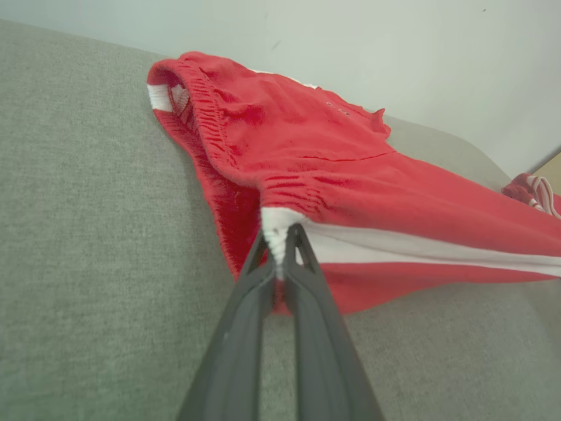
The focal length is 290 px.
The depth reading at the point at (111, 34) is 16.0in.
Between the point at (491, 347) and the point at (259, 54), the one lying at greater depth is the point at (259, 54).
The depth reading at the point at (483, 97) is 29.4in.
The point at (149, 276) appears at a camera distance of 5.1in.
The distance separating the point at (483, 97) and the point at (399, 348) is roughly 32.9in.
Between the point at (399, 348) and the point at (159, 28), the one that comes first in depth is the point at (399, 348).
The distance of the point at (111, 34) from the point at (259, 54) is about 9.0in.
